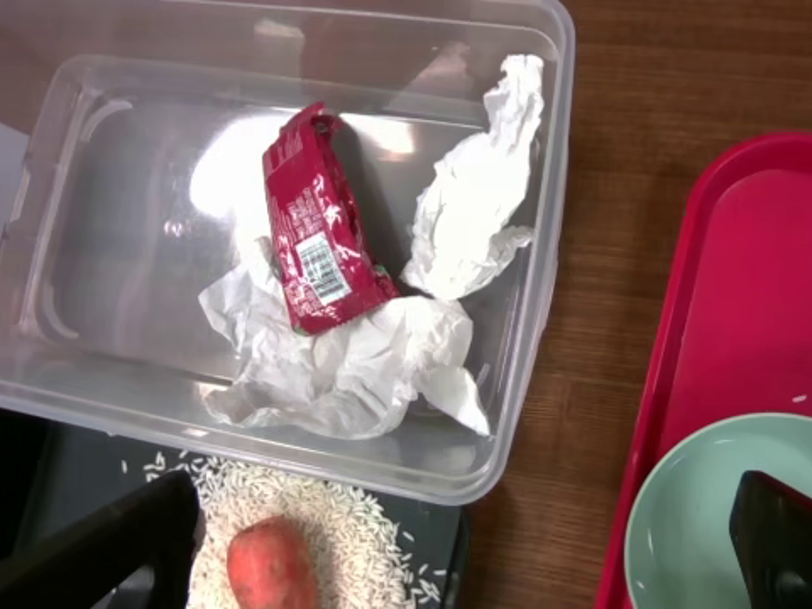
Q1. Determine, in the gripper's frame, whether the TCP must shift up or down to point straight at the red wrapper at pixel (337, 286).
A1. For pointing at the red wrapper at pixel (337, 286), the required vertical shift in the gripper's frame is down.

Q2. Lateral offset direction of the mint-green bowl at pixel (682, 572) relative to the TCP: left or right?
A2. With the gripper as reference, the mint-green bowl at pixel (682, 572) sits to the right.

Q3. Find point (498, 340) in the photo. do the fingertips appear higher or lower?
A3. The fingertips are lower in the photo.

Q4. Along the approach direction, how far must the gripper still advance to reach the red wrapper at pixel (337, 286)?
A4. Along the tool axis, the red wrapper at pixel (337, 286) sits beyond the tool tip by 16.9cm.

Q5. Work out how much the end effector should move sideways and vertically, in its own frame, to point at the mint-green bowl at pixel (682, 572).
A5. To line the gripper up with the mint-green bowl at pixel (682, 572) in its own frame, it should move 10.1cm to the right and 15.6cm down.

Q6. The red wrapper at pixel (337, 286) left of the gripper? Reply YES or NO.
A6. YES.

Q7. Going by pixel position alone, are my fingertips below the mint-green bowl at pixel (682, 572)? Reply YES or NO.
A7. NO.

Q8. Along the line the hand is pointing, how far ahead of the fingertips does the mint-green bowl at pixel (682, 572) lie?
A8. To be level with the mint-green bowl at pixel (682, 572), the gripper must still advance 10.7cm.

